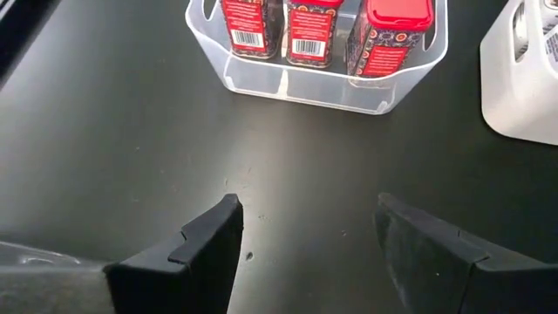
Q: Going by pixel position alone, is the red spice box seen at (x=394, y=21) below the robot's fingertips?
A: Nope
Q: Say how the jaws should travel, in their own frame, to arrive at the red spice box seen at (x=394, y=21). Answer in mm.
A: right: 72, then up: 81, then forward: 131
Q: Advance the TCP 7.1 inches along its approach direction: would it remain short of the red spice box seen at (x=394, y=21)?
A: Nope
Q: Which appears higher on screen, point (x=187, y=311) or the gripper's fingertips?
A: The gripper's fingertips
